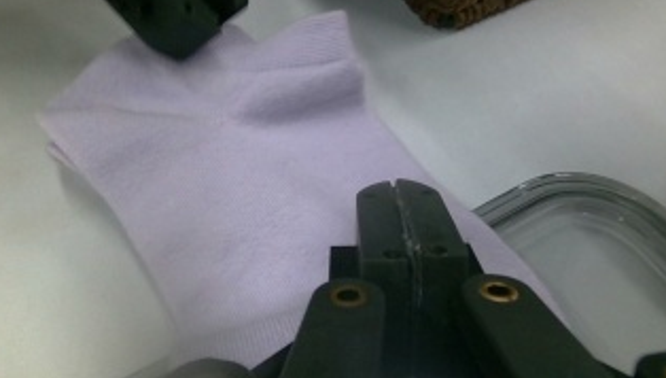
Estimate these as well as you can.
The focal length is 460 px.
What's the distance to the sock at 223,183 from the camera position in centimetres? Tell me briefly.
12.3 centimeters.

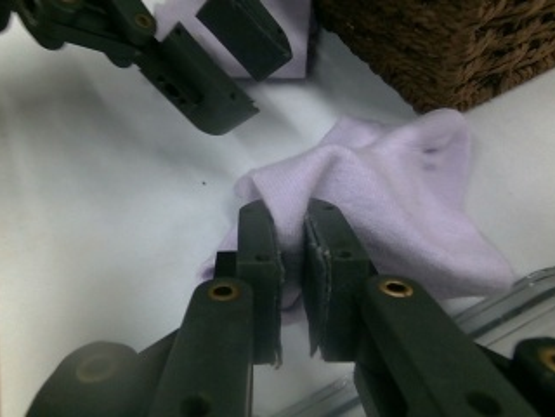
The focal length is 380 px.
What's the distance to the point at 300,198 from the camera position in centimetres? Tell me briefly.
9.7 centimeters.

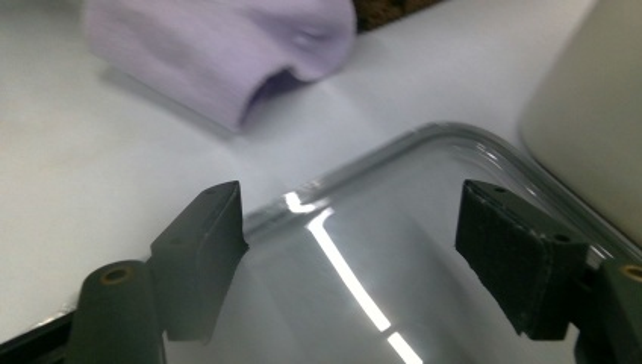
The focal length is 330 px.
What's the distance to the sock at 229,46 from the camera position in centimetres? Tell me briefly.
13.2 centimeters.

